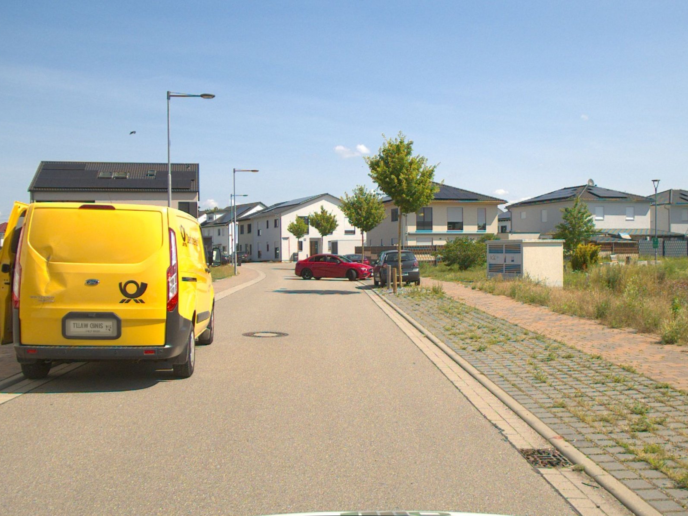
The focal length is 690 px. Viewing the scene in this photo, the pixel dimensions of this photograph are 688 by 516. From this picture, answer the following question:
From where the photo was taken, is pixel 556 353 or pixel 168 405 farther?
pixel 556 353

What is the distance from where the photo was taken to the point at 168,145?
76.4ft

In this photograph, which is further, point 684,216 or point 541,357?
point 684,216

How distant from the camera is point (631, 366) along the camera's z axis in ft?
28.2

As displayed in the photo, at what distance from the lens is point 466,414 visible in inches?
263

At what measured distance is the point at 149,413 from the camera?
668 centimetres

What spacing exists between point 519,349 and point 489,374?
2025mm

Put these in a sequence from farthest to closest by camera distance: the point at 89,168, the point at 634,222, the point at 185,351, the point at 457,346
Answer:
the point at 634,222 → the point at 89,168 → the point at 457,346 → the point at 185,351

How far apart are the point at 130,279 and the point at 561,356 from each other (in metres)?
5.91

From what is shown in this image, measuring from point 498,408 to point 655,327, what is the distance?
6253 mm

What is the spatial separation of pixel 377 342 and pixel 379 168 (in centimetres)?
1355

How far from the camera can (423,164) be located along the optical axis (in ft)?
81.6

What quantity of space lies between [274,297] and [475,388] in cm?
1522

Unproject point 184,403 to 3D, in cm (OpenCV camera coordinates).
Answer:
(-162, 140, 710)

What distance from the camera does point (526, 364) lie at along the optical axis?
933 centimetres

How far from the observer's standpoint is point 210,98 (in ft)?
76.7

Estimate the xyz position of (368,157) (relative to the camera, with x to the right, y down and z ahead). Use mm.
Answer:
(897, -3481, 25128)

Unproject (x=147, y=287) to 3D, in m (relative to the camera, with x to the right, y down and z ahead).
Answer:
(-2.16, 0.31, 7.68)

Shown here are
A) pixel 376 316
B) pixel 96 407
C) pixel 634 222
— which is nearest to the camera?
pixel 96 407

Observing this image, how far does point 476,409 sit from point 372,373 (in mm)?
2184

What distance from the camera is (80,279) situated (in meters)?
7.55

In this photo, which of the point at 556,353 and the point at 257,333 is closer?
the point at 556,353

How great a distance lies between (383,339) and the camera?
12329 millimetres
